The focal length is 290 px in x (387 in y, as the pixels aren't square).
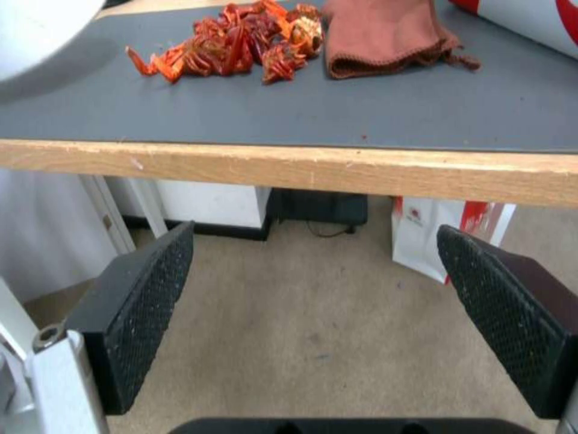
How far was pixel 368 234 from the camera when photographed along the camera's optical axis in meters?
1.251

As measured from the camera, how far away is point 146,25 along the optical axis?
547 millimetres

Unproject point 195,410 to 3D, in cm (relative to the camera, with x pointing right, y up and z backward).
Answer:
(-28.9, -44.9, -93.1)

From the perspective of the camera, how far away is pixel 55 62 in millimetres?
453

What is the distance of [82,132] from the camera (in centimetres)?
28.2

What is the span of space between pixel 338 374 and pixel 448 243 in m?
0.898

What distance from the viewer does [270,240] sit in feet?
4.310

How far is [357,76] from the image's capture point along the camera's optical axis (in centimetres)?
29.2

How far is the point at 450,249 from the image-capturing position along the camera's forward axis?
114mm

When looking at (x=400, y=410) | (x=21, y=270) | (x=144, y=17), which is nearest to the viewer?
(x=144, y=17)

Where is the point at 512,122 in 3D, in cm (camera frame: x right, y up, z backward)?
(16.1, 5.3, -21.0)

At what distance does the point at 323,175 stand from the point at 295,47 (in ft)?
0.494

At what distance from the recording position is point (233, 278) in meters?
1.209

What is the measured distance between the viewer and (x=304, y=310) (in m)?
1.078

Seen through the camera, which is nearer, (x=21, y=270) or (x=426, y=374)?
(x=426, y=374)

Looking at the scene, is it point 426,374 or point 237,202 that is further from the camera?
point 237,202

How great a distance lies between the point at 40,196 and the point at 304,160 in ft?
4.141

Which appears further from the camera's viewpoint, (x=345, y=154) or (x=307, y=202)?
(x=307, y=202)

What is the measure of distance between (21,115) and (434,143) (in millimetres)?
421

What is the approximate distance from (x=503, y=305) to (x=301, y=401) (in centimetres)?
91.0

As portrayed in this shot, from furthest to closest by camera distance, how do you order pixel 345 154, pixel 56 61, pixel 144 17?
pixel 144 17
pixel 56 61
pixel 345 154

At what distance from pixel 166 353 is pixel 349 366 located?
25.21 inches

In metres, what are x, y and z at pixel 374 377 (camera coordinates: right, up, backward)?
(0.271, -0.366, -0.914)
